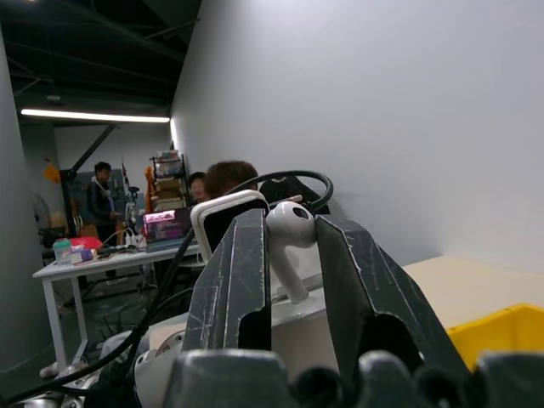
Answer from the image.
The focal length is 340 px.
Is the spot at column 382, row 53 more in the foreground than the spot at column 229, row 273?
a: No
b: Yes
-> a
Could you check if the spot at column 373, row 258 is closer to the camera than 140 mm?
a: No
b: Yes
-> b
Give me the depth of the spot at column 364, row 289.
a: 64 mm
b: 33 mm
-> a
